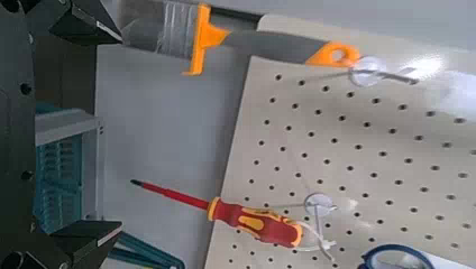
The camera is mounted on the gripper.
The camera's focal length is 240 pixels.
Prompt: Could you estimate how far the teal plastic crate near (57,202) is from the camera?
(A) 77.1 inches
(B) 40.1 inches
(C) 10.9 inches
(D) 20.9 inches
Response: C

